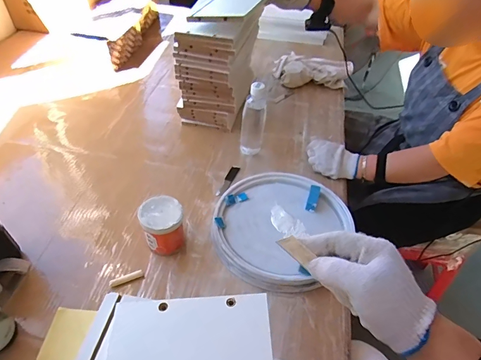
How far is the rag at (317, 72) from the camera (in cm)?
118.3
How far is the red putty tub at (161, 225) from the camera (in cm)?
70.6
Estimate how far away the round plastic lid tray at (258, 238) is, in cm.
76.0
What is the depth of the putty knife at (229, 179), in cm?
87.0
